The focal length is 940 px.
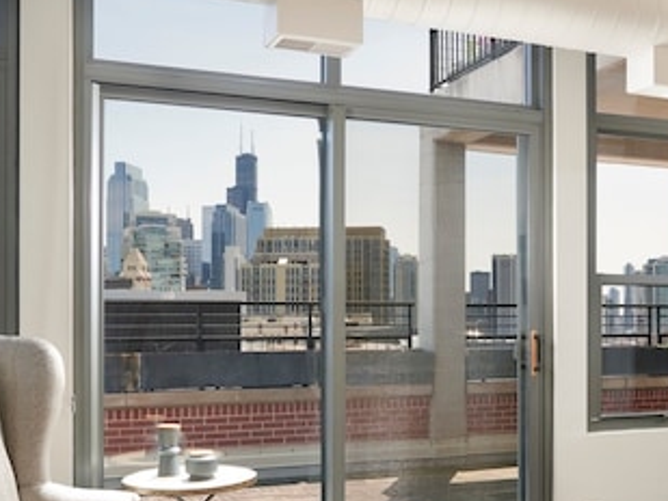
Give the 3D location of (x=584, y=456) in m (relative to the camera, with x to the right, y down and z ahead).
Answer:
(1.29, 1.06, 4.68)

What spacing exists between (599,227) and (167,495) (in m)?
2.70

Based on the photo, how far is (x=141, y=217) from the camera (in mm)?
4113

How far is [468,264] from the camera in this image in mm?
4644

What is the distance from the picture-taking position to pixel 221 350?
13.8 feet

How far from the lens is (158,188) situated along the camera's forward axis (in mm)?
4154

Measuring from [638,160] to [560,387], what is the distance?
4.40ft

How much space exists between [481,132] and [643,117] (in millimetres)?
974

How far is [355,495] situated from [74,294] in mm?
1544

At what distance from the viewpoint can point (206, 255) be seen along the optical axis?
13.8ft

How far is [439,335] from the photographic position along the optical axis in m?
4.56

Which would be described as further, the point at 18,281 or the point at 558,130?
the point at 558,130

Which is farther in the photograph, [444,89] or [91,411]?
[444,89]

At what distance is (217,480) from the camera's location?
3.59 m

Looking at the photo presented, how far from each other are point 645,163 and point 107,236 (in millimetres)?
2866

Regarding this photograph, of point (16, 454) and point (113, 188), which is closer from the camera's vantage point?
point (16, 454)

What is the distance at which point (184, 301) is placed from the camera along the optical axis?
13.6ft

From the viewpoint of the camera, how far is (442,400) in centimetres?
454

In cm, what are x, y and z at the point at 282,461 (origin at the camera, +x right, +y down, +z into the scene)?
(-24, 97, 429)

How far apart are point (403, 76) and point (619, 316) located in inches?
67.5

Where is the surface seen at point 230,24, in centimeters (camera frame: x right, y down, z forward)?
(-45, -98, 428)
